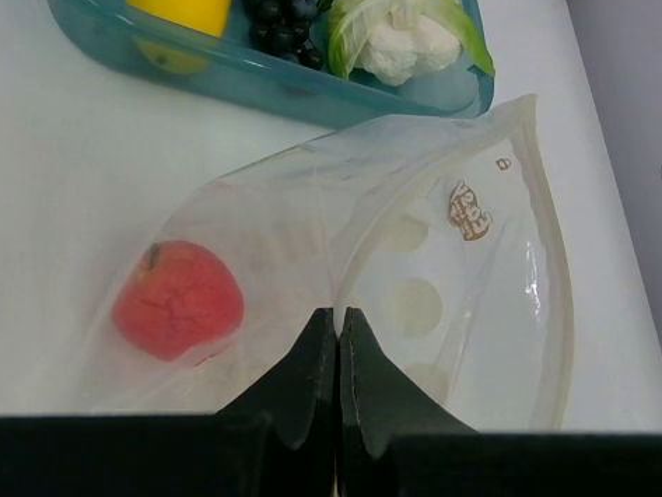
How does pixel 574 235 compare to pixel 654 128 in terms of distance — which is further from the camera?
pixel 654 128

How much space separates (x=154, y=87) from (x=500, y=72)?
42.1 centimetres

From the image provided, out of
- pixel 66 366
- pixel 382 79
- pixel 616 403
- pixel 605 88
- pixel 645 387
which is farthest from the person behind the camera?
pixel 605 88

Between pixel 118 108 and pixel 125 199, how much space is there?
0.064 meters

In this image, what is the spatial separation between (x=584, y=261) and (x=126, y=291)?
510mm

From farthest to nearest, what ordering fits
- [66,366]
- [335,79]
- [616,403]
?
[616,403], [335,79], [66,366]

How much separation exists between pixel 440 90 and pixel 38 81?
316mm

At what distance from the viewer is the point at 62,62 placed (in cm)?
34.5

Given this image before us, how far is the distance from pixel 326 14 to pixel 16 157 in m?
0.275

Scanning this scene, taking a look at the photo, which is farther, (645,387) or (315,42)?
(645,387)

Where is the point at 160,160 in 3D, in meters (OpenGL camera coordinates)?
(-0.113, 0.058, -0.362)

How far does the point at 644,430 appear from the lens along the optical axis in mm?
579

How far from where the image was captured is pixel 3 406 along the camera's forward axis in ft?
0.895

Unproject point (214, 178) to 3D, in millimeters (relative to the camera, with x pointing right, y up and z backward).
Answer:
(-81, 49, -381)

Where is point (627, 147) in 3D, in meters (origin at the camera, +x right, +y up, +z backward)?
(0.405, 0.137, -0.738)

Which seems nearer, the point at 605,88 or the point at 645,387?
the point at 645,387

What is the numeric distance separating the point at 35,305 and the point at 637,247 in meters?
0.706

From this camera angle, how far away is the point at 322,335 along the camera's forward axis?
121 millimetres

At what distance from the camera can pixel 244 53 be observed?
32.3 cm

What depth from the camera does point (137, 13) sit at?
29.3 centimetres

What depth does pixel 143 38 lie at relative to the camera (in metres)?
0.296

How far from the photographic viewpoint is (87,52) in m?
0.350

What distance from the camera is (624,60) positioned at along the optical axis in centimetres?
75.2
